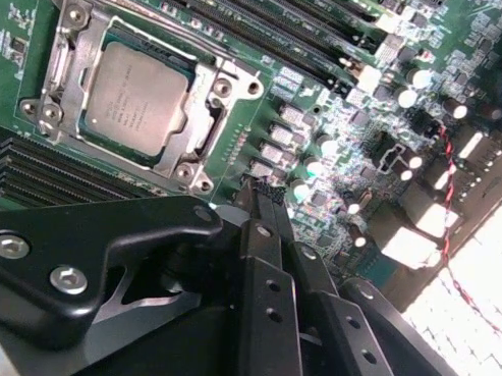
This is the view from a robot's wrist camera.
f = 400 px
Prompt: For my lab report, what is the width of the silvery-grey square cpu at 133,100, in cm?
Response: 4.5

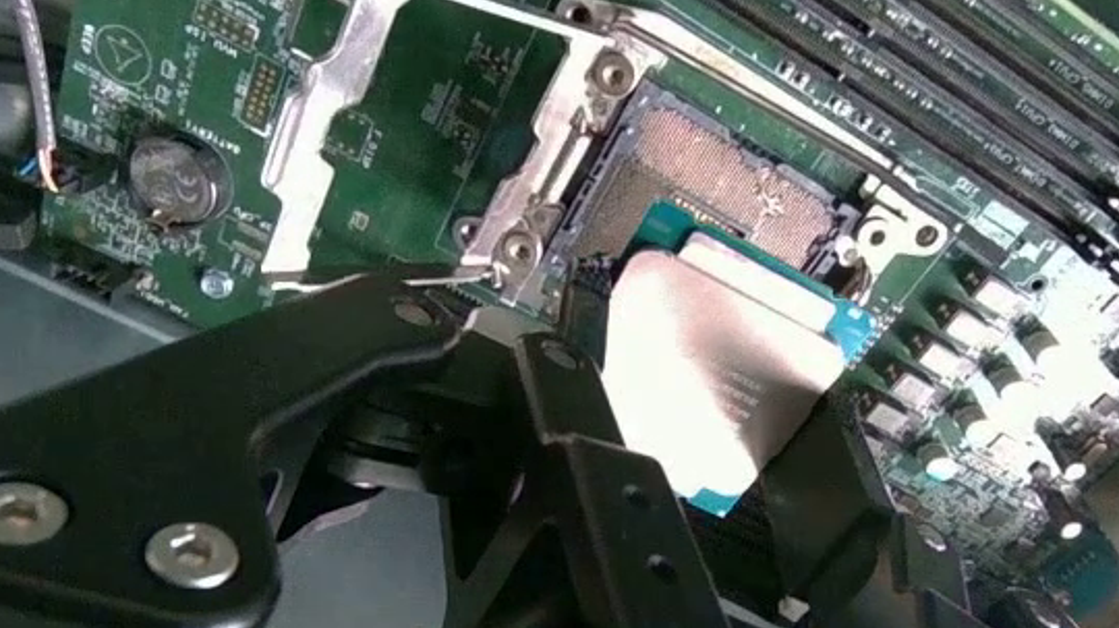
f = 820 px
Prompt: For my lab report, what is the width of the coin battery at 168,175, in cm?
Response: 2.4

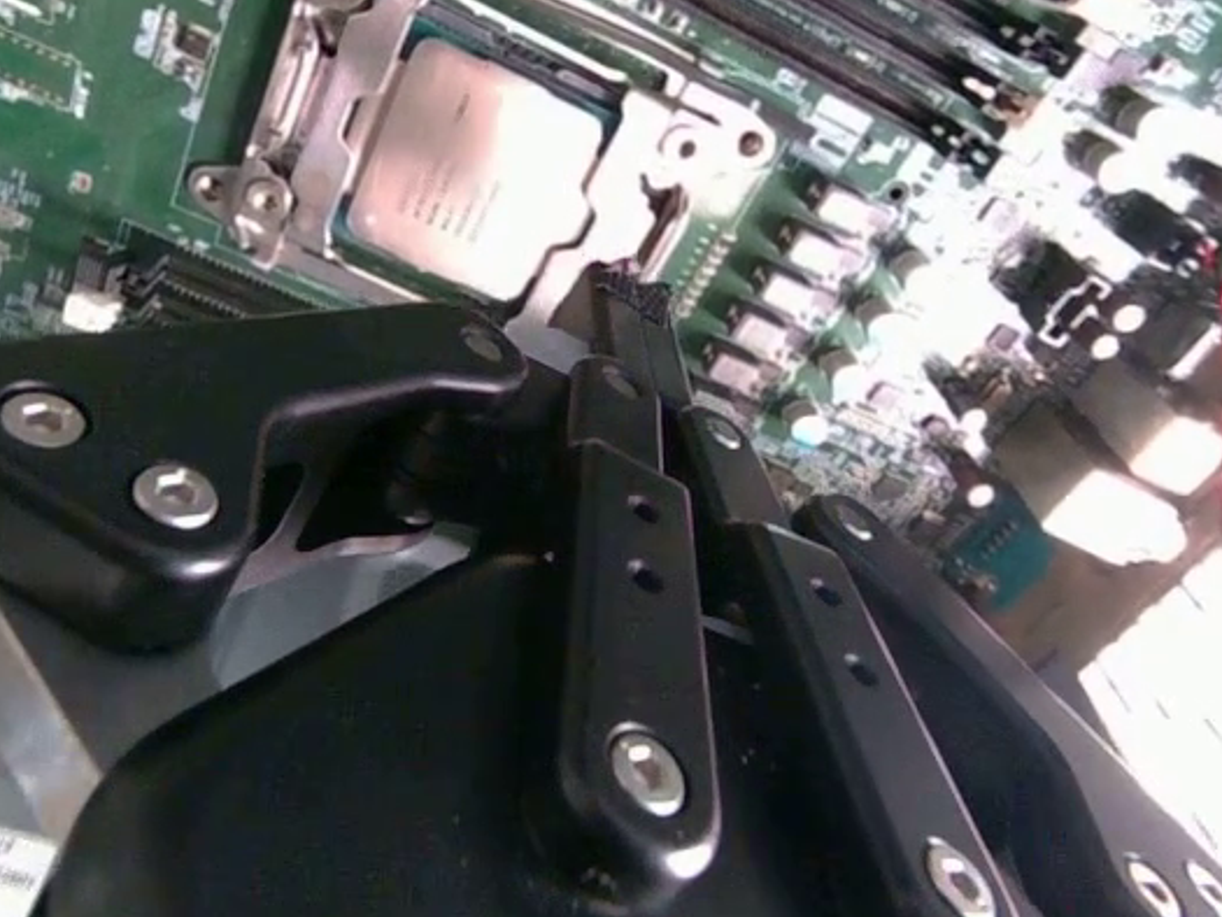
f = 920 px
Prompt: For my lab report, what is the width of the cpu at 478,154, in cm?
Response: 4.4

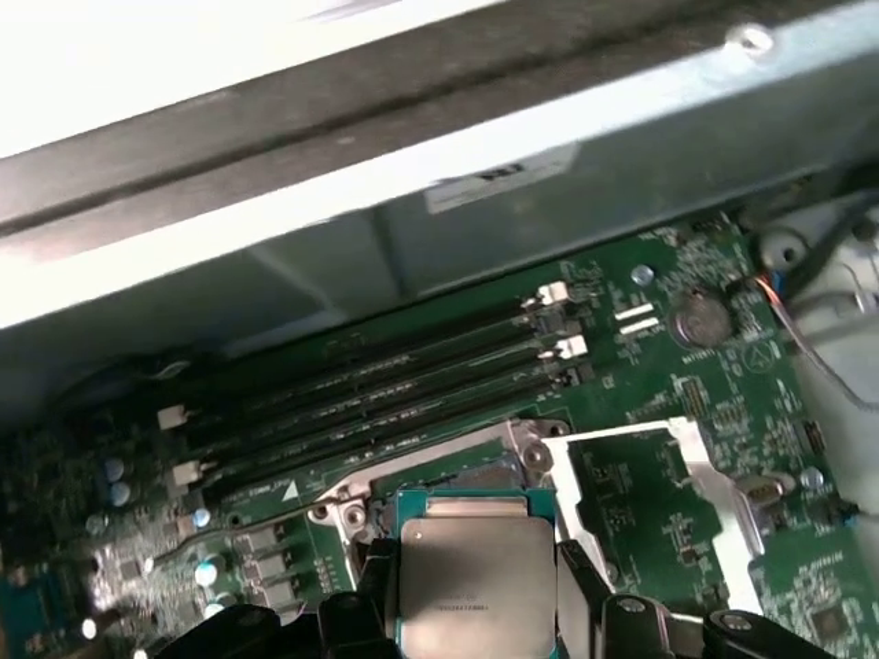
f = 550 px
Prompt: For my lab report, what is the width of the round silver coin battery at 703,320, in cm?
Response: 2.4

